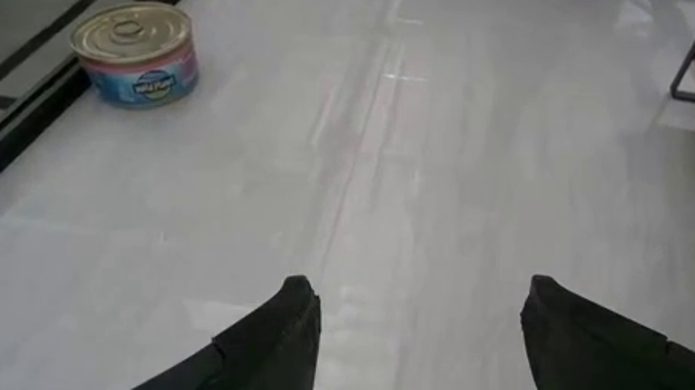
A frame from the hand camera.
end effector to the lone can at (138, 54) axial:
11 inches
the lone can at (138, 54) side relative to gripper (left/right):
Left
